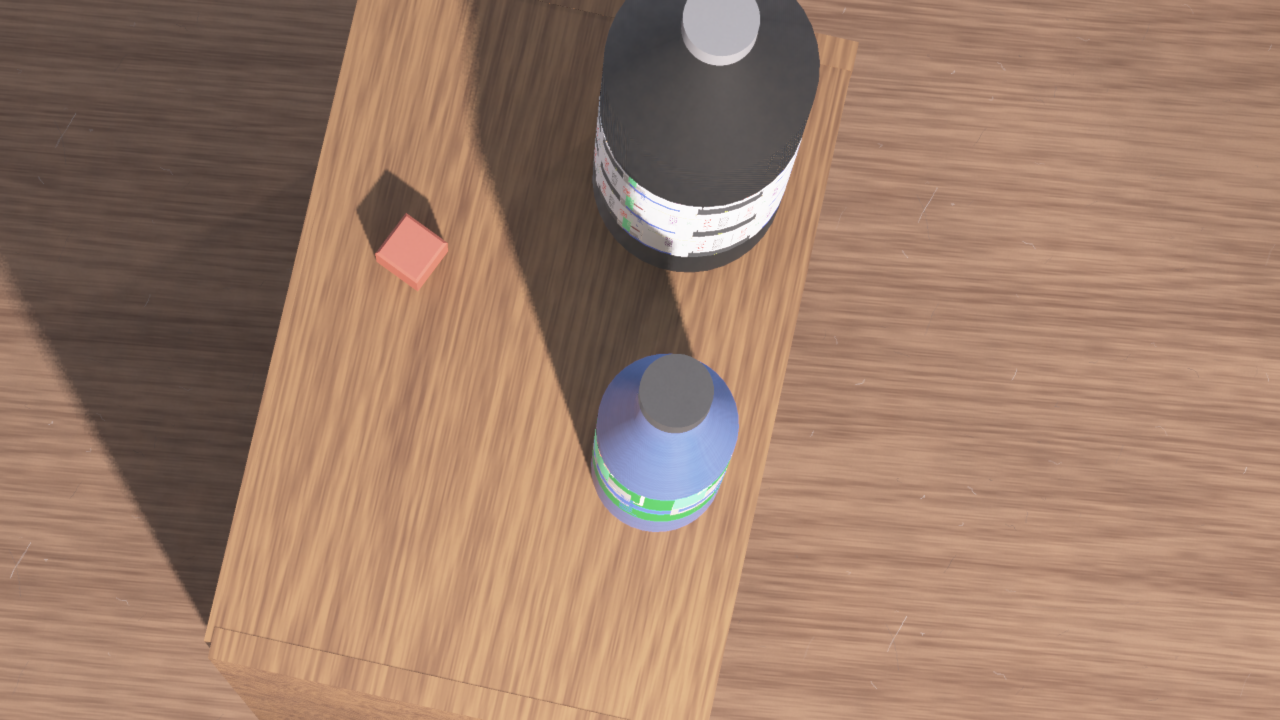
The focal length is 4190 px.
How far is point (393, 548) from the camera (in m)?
1.90
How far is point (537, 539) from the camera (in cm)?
190.2
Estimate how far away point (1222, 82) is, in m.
2.35
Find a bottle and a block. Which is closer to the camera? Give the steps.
Bottle: pixel (663, 441), depth: about 171.9 cm
Block: pixel (411, 252), depth: about 189.7 cm
Comparison: 171.9 < 189.7
Closer: bottle
